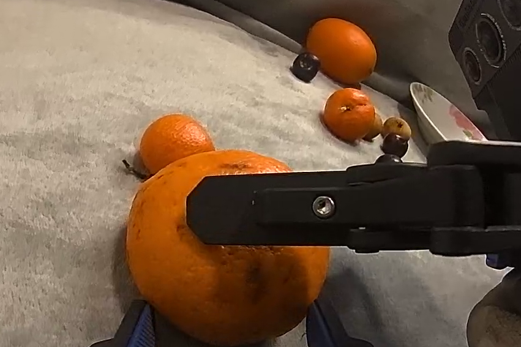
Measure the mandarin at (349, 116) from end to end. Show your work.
Real size ≈ 4.4 cm
Opposite edges: (336, 90), (361, 141)
Size in the image = √((361 - 336)² + (141 - 90)²) = 57 px
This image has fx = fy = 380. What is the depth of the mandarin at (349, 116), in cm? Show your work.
Depth = focal length · real size / size in the image = 380 · 4.4 / 57 = 29.3 cm
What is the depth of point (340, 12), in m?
0.342
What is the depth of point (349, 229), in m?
0.079
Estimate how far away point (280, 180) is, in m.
0.092
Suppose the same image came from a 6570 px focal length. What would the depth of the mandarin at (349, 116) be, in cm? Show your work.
Depth = focal length · real size / size in the image = 6570 · 4.4 / 57 = 507.2 cm
